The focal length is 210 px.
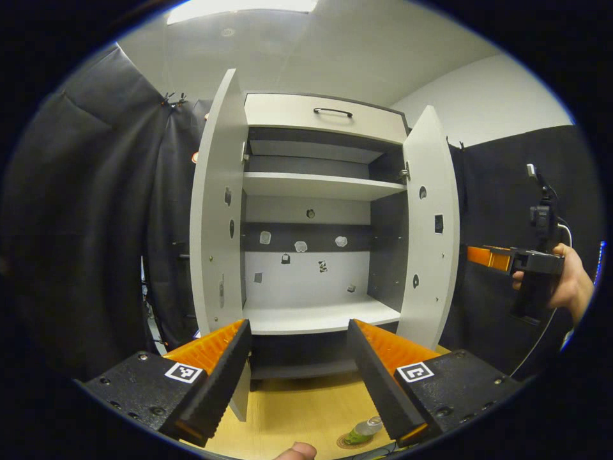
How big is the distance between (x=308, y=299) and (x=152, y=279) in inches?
25.39

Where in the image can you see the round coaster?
(341, 442)

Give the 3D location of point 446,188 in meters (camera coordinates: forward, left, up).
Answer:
(0.359, -0.305, 0.104)

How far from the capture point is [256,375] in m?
0.44

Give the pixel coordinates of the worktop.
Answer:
(288, 409)

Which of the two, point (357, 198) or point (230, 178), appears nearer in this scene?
point (230, 178)

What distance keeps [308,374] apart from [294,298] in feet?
1.07

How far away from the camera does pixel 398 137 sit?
0.51 metres

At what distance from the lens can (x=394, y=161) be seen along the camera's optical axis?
0.58 m

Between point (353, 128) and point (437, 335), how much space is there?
2.082 ft

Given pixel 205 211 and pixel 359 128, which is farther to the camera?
pixel 359 128

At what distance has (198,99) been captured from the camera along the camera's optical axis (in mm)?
694

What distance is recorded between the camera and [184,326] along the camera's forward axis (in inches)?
27.50

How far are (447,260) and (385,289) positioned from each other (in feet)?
1.05

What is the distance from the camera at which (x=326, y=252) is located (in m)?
0.75

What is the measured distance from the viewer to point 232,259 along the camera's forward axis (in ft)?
1.17

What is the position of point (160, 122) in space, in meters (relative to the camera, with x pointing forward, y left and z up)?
(0.604, 0.634, 0.541)

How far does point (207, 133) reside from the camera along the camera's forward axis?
0.20m

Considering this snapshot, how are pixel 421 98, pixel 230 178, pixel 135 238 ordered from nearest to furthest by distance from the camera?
pixel 230 178 → pixel 135 238 → pixel 421 98
